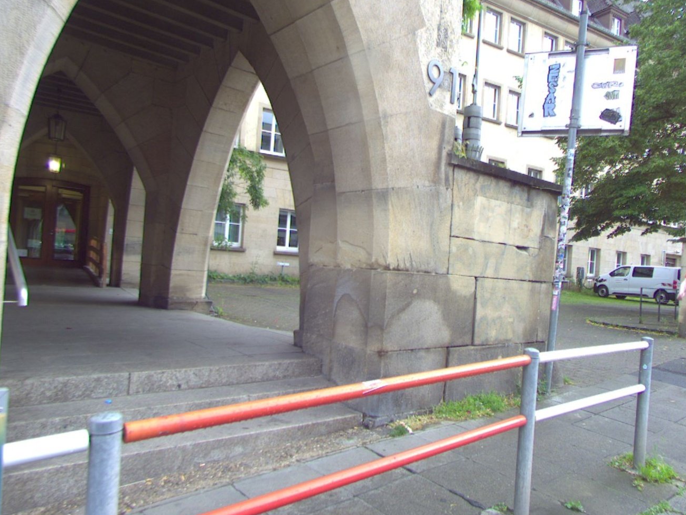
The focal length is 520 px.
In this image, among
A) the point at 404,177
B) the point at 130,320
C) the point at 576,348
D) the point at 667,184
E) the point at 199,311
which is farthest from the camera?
the point at 667,184

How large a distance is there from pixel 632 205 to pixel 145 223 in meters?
16.8

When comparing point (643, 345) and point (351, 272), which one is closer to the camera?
point (351, 272)

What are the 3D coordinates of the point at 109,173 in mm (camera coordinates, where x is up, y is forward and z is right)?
(1795, 11698, -5204)

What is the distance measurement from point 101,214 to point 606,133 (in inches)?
630

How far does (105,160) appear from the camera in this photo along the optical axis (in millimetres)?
11676

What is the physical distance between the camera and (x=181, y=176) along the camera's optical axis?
301 inches

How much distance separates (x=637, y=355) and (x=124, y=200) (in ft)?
34.5

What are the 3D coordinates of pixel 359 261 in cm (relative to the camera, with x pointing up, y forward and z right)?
(-4, 428, 13)

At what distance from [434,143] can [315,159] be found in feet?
3.92

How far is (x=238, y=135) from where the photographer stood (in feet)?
24.9

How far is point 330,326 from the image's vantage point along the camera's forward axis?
460cm

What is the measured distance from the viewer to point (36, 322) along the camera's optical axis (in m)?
5.34

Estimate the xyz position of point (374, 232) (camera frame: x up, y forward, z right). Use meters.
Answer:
(0.19, 4.15, 0.25)

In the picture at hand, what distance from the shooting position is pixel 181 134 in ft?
25.5

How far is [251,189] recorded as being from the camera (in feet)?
28.0

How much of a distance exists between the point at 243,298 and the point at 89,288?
4121 millimetres

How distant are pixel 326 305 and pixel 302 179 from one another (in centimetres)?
137

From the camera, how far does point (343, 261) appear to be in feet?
14.5

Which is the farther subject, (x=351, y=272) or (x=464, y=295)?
(x=464, y=295)

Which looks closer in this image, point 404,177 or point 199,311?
point 404,177

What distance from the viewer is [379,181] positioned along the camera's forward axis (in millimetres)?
4090

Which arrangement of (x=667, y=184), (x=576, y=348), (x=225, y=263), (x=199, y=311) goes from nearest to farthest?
(x=199, y=311), (x=576, y=348), (x=667, y=184), (x=225, y=263)
